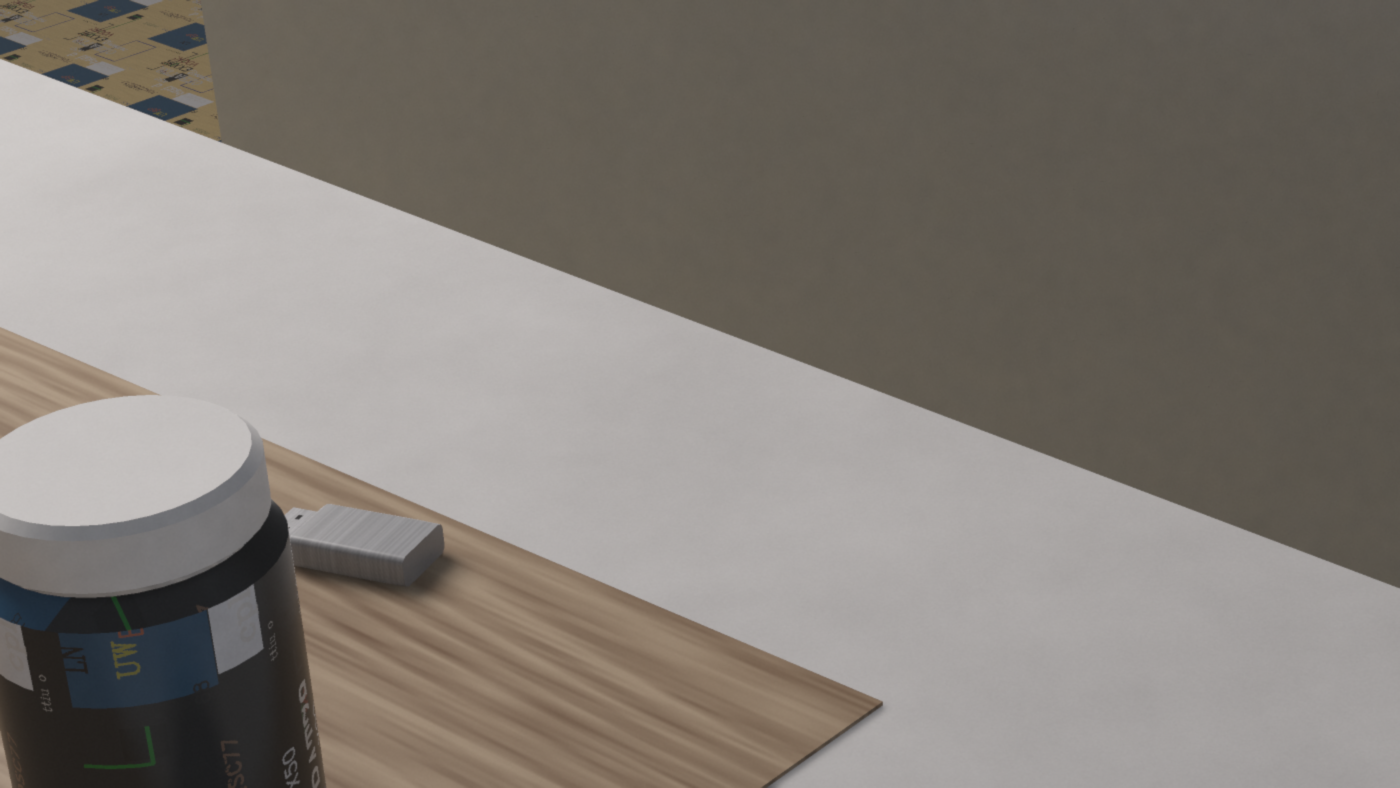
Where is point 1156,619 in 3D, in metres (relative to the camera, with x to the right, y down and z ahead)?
(0.104, 0.051, 0.627)

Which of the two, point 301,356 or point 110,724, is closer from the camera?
point 110,724

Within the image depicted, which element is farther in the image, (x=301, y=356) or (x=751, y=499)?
(x=301, y=356)

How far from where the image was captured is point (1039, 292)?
3.308ft

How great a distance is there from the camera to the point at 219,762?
517mm

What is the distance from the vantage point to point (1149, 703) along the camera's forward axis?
59.7cm

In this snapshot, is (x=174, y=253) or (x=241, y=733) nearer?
(x=241, y=733)

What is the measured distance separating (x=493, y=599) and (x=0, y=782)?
0.400 ft

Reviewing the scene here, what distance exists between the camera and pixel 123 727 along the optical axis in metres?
0.508

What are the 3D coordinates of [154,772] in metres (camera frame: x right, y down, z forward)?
(-0.102, 0.071, 0.513)

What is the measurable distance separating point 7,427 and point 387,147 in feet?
1.788

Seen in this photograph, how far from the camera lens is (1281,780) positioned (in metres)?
0.569

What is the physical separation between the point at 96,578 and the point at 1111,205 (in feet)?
1.786

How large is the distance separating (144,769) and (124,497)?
0.052 m

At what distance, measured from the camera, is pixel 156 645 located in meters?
0.502

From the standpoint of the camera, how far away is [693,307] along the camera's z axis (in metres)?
1.157

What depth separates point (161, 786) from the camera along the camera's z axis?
20.26 inches
